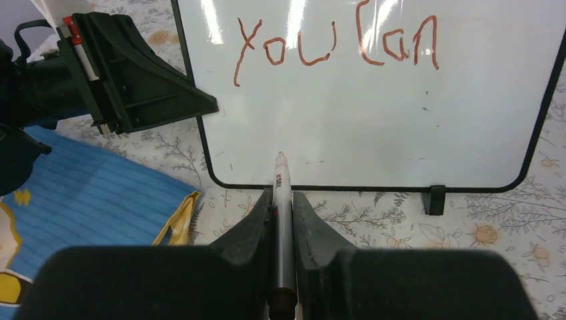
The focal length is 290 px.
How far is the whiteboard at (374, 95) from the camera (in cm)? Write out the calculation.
Actual size: about 27.2 cm
Endpoints: (212, 95), (544, 95)
Apparent size = 544 - 212 = 332 px
Depth = focal length * actual size / apparent size = 290 * 27.2 / 332 = 23.8 cm
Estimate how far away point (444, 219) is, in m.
0.29
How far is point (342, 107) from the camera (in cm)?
25.3
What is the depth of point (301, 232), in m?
0.09
